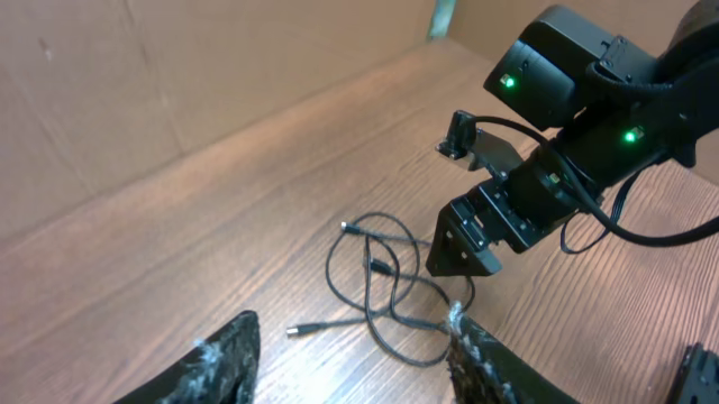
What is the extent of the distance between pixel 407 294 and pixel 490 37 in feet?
2.331

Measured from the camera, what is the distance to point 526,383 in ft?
0.200

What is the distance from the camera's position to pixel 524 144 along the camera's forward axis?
2.437 ft

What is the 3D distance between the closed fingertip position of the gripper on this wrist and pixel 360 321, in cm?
40.4

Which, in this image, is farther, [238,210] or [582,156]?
[238,210]

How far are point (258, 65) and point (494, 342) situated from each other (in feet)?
2.104

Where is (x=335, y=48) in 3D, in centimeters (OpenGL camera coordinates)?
(-5.1, 30.9, -73.1)

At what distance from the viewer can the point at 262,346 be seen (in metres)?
0.448

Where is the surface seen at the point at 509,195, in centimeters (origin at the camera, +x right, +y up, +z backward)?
(12.7, 0.6, -31.0)

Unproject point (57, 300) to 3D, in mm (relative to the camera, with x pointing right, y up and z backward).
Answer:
(-381, -123, -455)

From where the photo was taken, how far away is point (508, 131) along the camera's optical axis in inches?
29.93

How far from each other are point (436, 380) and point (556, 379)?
0.520 ft

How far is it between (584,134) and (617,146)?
0.075 ft

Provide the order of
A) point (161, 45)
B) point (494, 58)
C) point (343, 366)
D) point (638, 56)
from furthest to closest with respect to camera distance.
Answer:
1. point (494, 58)
2. point (161, 45)
3. point (343, 366)
4. point (638, 56)

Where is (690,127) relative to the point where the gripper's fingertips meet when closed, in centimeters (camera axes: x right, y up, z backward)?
(18.7, 7.6, -10.9)

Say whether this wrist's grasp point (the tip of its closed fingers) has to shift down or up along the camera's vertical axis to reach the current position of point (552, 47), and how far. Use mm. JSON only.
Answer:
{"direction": "up", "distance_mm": 138}

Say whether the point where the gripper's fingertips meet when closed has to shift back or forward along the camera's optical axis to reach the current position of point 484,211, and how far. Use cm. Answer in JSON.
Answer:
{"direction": "forward", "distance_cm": 21.1}

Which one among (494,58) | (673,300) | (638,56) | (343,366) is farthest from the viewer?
(494,58)

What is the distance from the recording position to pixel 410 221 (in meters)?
0.590

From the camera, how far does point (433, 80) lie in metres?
0.849

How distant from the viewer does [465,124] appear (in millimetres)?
331

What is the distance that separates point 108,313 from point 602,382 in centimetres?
63.4

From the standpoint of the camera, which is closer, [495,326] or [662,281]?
[495,326]

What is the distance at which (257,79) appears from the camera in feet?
2.095

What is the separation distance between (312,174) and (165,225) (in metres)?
0.240

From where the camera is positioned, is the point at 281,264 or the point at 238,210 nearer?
the point at 281,264

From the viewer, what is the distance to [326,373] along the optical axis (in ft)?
1.434
